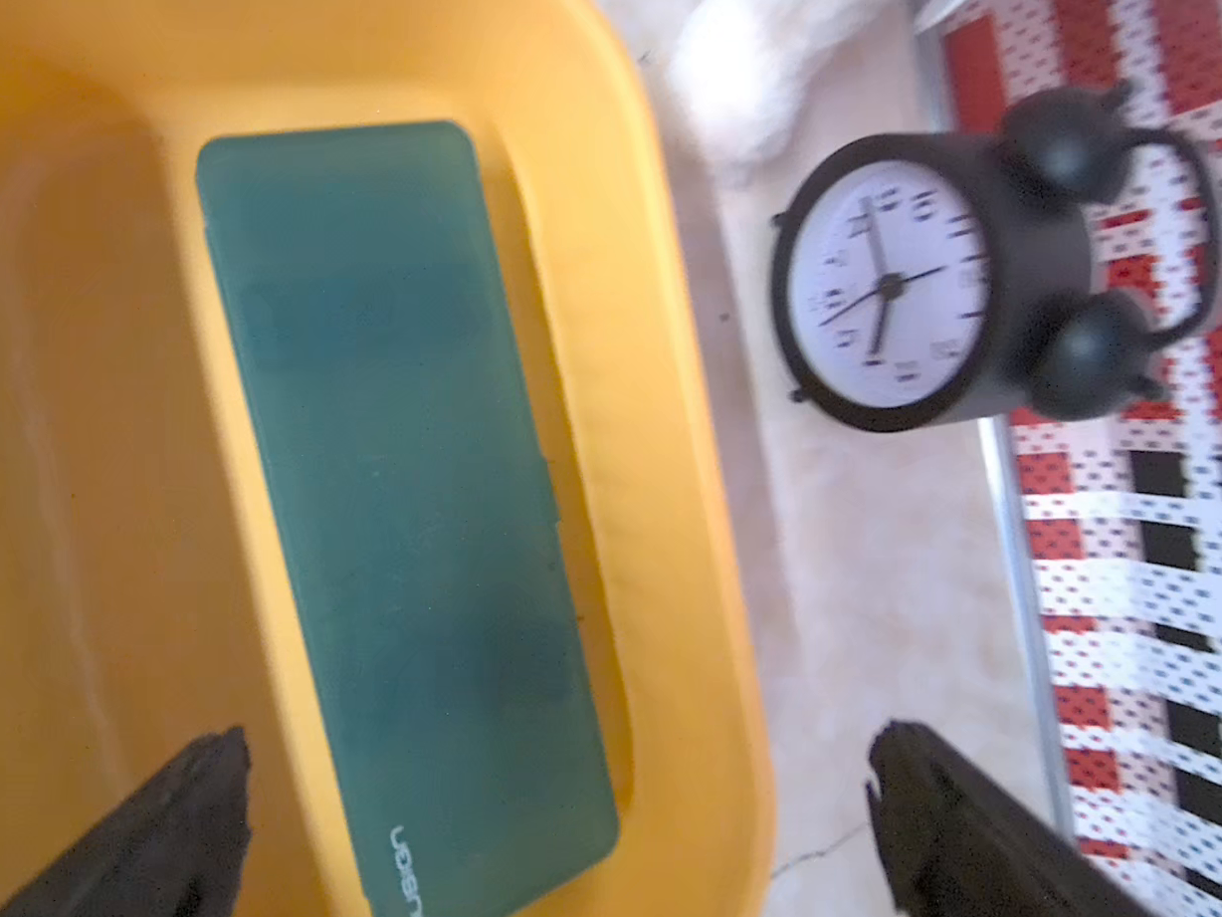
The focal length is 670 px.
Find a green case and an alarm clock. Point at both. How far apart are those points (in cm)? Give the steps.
Green case: pixel (351, 242), depth ≈ 16.9 cm
Alarm clock: pixel (941, 317), depth ≈ 19.9 cm
Difference in the image plane ≈ 16.7 cm
Depth difference = 19.9 − 16.9 = 3.0 cm
Distance = √(difference in the image plane² + depth difference²) = √(16.7² + 3.0²) = 17.0 cm
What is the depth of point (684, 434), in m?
0.166
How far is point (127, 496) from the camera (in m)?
0.168
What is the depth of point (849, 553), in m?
0.267
